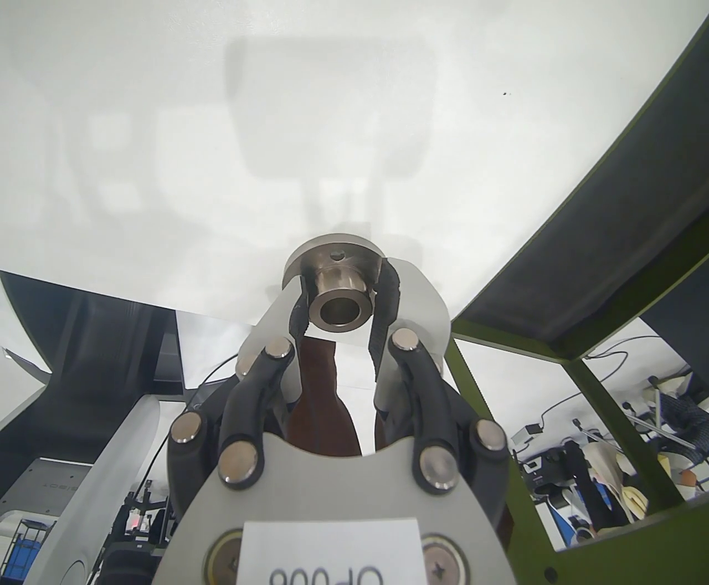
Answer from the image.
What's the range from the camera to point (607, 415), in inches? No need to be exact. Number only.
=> 17
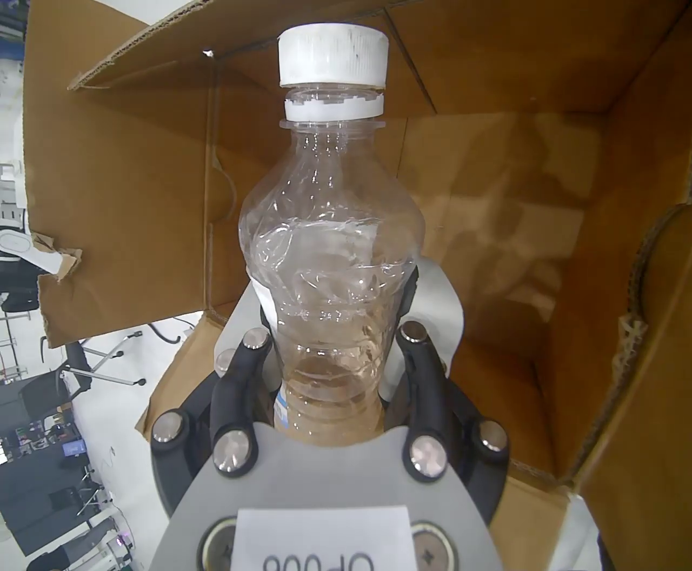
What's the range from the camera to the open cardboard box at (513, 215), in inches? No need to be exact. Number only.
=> 9
